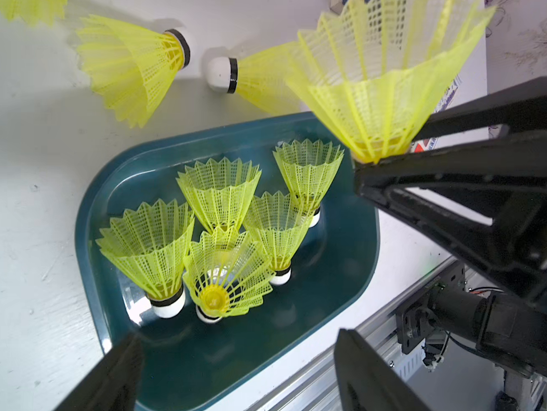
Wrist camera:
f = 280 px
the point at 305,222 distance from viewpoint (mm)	234
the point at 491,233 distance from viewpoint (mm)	130
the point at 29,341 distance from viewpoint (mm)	174
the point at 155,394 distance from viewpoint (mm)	176
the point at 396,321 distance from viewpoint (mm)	447
